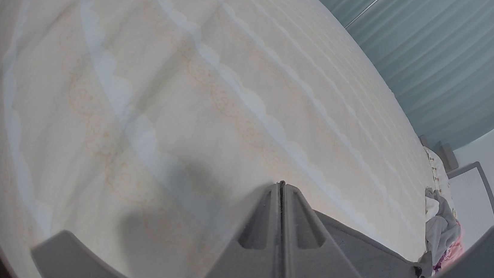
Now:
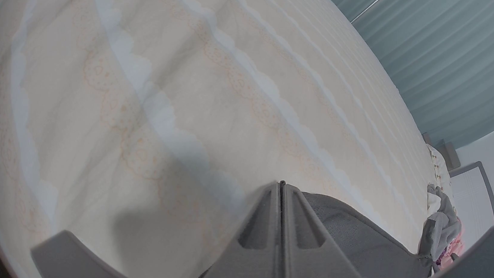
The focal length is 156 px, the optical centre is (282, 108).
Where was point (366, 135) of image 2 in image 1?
[359, 145]
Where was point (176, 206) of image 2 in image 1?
[160, 228]
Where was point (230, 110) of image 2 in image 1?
[213, 130]
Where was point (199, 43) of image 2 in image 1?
[182, 60]
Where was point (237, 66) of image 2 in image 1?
[222, 82]
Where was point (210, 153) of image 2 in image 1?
[193, 176]
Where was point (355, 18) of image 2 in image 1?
[351, 22]
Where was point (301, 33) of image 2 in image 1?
[292, 43]
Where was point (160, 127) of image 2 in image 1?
[142, 151]
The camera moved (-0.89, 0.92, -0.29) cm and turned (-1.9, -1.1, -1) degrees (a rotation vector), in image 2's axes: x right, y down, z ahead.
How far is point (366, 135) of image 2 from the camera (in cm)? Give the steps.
Match in image 1: (359, 145)
Lens distortion: too large to triangulate
Depth by eye: about 21.8 cm
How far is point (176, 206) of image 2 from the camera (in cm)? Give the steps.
Match in image 1: (160, 228)
Lens distortion: too large to triangulate
Depth by eye: about 5.8 cm
